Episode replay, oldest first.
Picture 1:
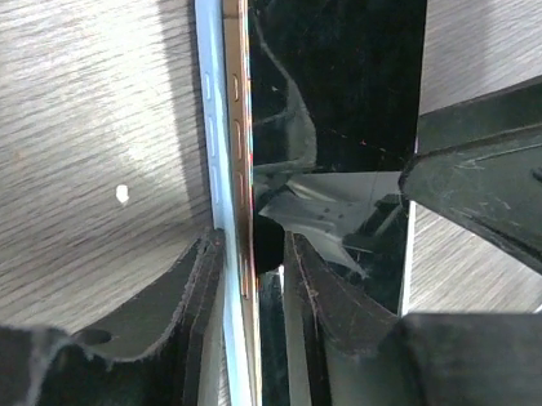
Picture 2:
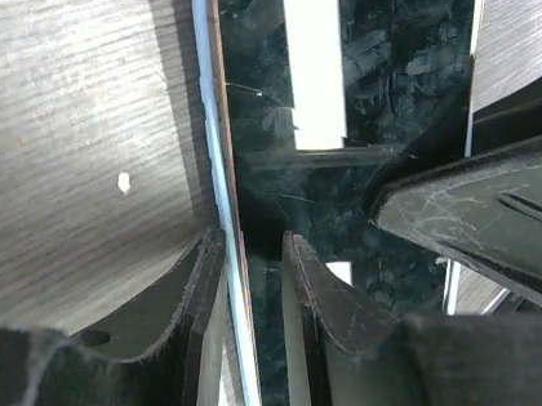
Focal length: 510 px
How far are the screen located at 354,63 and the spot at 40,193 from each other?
approximately 8.6 cm

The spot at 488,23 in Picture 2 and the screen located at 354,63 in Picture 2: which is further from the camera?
the spot at 488,23 in Picture 2

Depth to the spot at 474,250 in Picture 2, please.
approximately 16.3 cm

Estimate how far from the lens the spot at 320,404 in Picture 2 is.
approximately 7.1 cm

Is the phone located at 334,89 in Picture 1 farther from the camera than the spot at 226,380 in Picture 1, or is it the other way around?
the spot at 226,380 in Picture 1

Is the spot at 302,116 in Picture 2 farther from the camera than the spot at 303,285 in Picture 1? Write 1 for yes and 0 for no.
1

